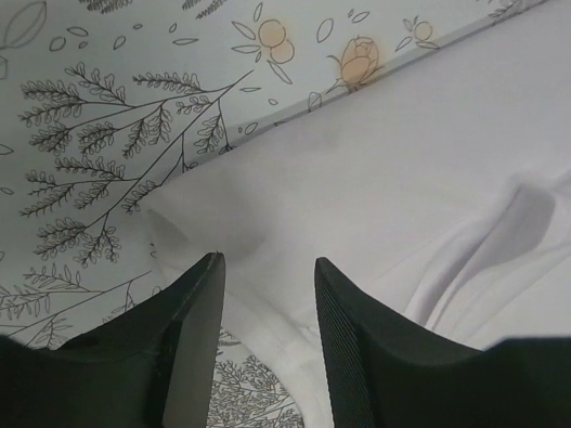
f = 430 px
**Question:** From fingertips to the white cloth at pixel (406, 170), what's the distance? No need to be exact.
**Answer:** roughly 9 centimetres

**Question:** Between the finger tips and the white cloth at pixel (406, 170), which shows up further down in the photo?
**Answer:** the finger tips

